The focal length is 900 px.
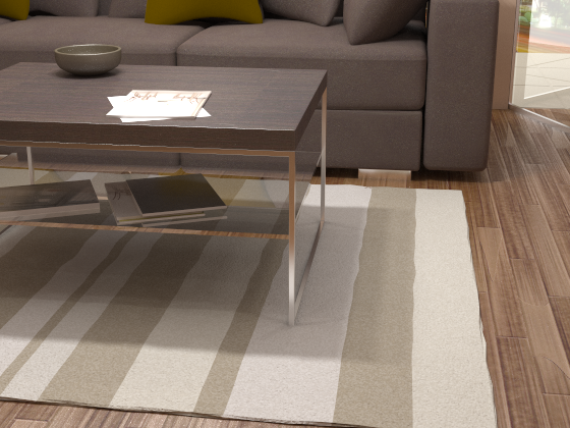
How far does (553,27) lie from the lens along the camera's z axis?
4.56m

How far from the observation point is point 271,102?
2.60 m

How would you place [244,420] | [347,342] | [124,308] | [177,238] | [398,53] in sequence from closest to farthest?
[244,420], [347,342], [124,308], [177,238], [398,53]

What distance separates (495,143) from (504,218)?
3.59 ft

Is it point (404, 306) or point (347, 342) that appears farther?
point (404, 306)

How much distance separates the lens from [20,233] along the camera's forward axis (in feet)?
10.3

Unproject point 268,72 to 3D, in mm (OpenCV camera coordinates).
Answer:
(-57, -476, 3038)

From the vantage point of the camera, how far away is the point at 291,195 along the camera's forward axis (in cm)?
235

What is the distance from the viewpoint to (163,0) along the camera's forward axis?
4.13m

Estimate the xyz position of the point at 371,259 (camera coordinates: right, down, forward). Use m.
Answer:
(0.28, 0.15, 2.93)

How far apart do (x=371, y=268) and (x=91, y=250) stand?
0.93 metres

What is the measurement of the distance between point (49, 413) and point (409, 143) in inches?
81.1

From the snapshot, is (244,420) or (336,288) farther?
(336,288)

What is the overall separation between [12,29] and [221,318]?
2.12 metres

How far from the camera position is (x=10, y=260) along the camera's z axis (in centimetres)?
292

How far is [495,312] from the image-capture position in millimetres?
2583

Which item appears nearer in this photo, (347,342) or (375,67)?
(347,342)

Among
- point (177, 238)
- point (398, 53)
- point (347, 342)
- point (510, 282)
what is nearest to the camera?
point (347, 342)

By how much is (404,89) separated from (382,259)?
955mm

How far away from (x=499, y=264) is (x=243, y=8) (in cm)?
186

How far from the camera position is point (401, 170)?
148 inches

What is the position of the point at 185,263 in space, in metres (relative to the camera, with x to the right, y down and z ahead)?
(-0.32, 0.16, 2.90)

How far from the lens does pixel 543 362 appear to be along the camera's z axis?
2.31m
